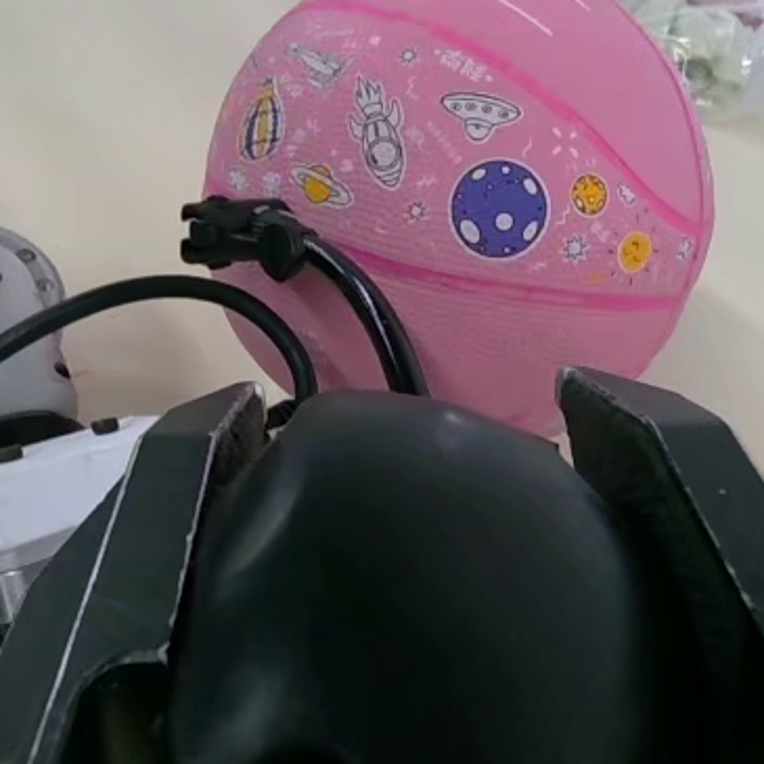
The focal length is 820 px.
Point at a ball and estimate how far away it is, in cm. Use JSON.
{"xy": [467, 204], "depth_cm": 21.5}
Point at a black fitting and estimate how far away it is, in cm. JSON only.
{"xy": [243, 235], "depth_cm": 20.5}
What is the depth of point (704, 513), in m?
0.06
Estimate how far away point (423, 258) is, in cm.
21.9
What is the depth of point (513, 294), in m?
0.22
